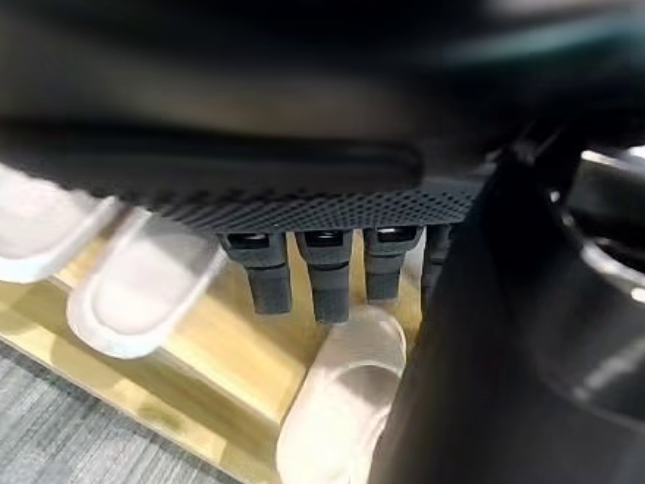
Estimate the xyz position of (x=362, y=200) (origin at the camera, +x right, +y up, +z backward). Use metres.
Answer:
(0.008, 0.008, -0.083)

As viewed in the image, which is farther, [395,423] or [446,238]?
[446,238]

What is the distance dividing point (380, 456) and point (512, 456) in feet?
0.100

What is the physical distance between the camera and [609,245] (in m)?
0.056

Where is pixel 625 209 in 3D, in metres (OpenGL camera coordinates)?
(0.039, 0.004, -0.054)

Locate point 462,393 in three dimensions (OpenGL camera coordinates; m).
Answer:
(0.020, -0.022, -0.062)

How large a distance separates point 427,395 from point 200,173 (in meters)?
0.048

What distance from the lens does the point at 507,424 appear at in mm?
57

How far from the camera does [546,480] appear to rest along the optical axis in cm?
5.5

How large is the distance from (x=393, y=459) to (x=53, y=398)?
631 millimetres

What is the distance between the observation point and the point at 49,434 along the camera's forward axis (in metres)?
0.565

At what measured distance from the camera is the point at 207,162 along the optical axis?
64mm

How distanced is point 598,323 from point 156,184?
0.206 feet

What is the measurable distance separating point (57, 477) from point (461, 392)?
0.649 meters

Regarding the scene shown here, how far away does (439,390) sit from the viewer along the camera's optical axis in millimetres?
66

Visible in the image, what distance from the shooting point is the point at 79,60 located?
0.177 ft

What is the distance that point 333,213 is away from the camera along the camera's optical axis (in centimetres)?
9.0

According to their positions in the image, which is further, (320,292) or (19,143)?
(320,292)

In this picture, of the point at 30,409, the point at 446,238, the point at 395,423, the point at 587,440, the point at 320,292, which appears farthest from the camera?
the point at 30,409

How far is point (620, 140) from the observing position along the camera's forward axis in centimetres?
5.4

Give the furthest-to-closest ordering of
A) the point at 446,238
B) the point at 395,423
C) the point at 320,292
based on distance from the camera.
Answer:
the point at 320,292 > the point at 446,238 > the point at 395,423

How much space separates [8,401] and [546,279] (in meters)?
0.663
